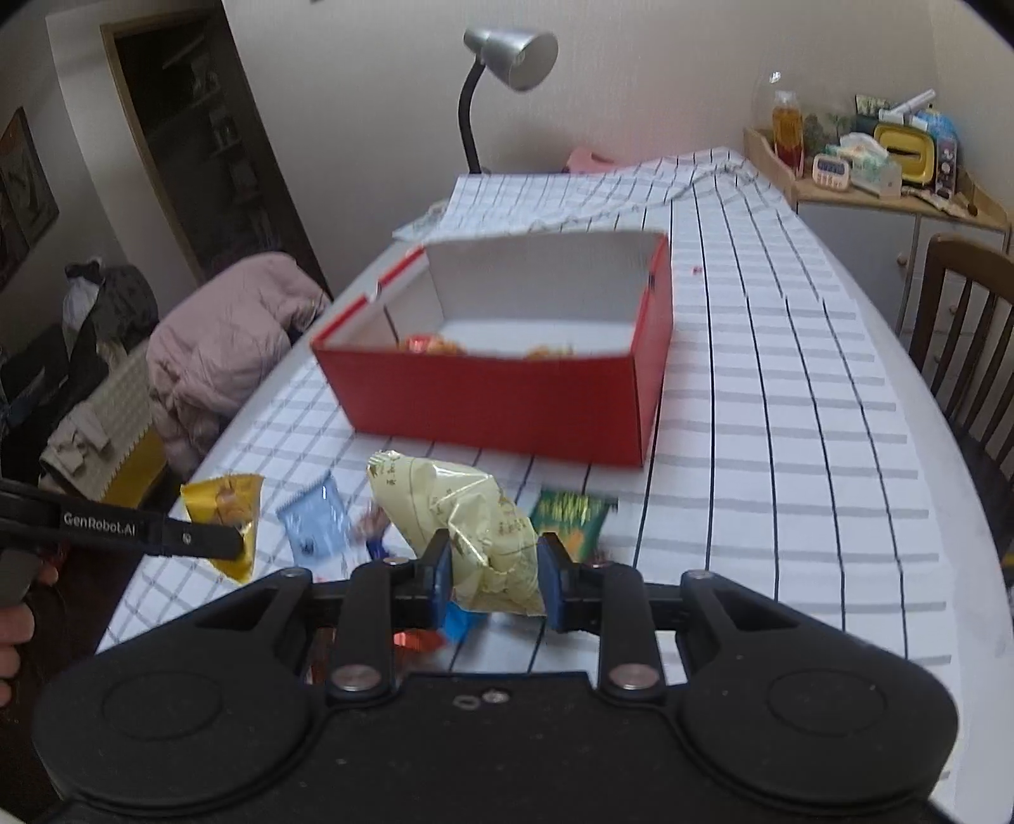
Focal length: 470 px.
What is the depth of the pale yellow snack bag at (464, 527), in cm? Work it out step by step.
True span ≈ 6.8 cm
Opposite edges: (405, 455), (537, 614)
Apparent span = sqrt((537 - 405)^2 + (614 - 455)^2) = 207 px
Distance from the camera = focal length * true span / apparent span = 470 * 6.8 / 207 = 15.4 cm
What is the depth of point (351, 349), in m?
0.361
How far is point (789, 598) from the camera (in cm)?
23.6
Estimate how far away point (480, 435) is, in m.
0.381
